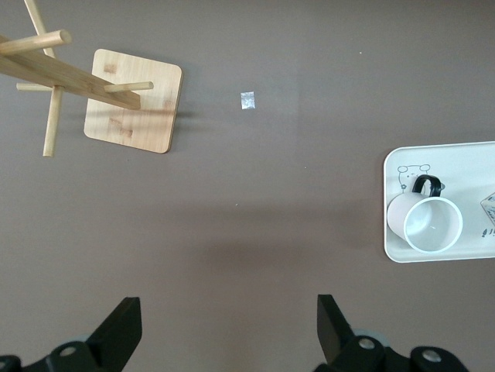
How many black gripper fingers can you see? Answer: Two
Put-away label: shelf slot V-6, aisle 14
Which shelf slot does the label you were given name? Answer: Slot V-6
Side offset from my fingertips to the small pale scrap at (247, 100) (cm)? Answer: 0.6cm right
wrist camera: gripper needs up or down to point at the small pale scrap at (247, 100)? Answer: up
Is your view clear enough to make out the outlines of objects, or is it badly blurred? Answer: The view is clear enough, with object outlines easy to make out.
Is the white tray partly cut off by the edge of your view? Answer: Yes, the tray runs out of view on the right side.
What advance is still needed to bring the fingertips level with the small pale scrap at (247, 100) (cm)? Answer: 39.0cm
